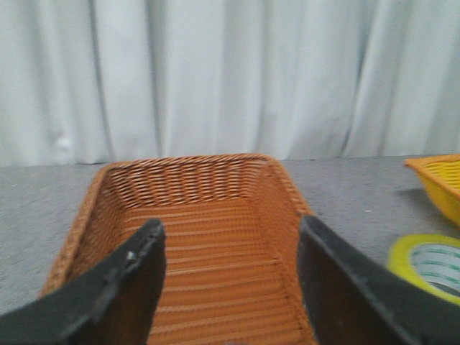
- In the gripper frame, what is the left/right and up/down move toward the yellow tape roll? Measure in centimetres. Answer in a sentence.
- Shift it 21.1 cm right and 16.4 cm down.
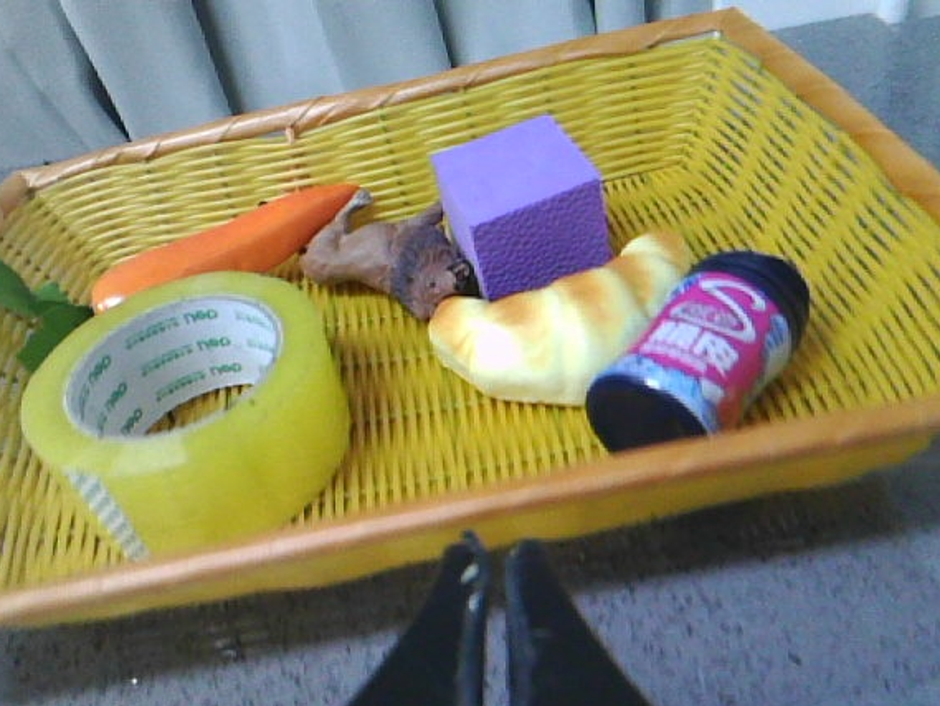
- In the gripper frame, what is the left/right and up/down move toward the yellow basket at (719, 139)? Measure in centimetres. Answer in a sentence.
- Shift it 12.2 cm right and 4.0 cm up.
